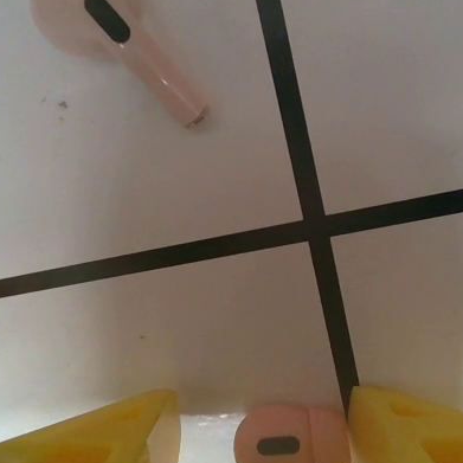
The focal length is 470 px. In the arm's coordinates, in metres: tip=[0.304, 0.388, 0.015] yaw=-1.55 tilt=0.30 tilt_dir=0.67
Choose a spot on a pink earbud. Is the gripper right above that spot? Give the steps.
Pink earbud: pixel (290, 445)
Spot straight below the gripper: (264, 411)
Gap right in the picture ~ 0.006 m
Gap up in the picture ~ -0.001 m
Picture right, in the arm's axes = (cos(yaw), sin(yaw)) = (cos(-1.55), sin(-1.55)) = (0.021, -1.000)
Picture up, in the arm's axes = (-sin(yaw), cos(yaw)) = (1.000, 0.021)
Move = gap right * picture right + gap up * picture up = 0.006 * (0.021, -1.000) + (-0.001) * (1.000, 0.021) = (-0.001, -0.006) m
Goal = tip + move = (0.304, 0.388) + (-0.001, -0.006) = (0.303, 0.382) m
Length of the move = sqrt((-0.001)**2 + (-0.006)**2) = 0.006 m
Lined up (within 0.02 m)? 0.006 < 0.02, so yes
